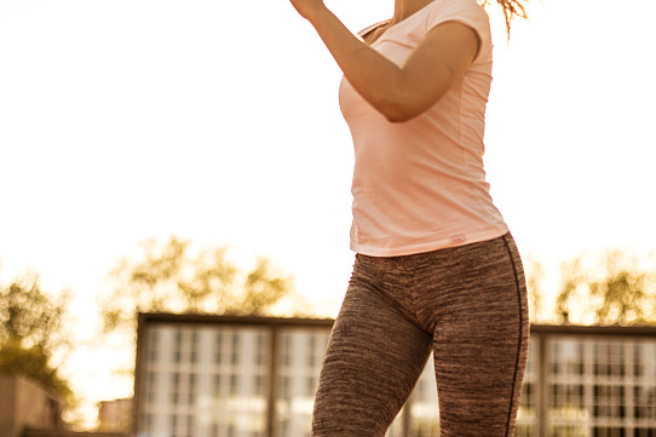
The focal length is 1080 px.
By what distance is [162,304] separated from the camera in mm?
34558

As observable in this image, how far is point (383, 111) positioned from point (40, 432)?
84.3 ft

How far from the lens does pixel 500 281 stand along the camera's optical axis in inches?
66.1

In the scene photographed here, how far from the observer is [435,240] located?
66.3 inches

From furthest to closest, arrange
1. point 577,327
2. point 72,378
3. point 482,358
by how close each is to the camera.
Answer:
point 72,378, point 577,327, point 482,358

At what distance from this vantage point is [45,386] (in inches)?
1496

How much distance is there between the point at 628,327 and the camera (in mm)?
16938

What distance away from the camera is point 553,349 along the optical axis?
55.7 ft

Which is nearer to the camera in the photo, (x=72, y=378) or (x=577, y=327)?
(x=577, y=327)

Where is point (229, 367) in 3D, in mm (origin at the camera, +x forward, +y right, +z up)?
(17241, -1576, -2378)

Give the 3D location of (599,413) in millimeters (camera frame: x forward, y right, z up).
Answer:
(17279, 4350, -3119)

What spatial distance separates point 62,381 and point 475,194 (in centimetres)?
3822

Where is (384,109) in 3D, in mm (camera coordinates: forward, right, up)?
(1589, 83, 161)

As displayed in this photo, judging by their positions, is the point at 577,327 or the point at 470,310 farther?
the point at 577,327

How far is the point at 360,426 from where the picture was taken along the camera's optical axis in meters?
1.65

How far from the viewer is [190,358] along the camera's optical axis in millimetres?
17208

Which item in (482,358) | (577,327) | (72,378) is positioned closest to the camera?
(482,358)

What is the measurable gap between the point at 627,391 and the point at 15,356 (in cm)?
2808

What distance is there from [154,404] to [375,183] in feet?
52.7

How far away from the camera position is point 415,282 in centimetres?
171

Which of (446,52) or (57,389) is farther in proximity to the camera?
(57,389)

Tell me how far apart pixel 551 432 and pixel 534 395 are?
2.08 ft

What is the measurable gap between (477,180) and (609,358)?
16.1 m
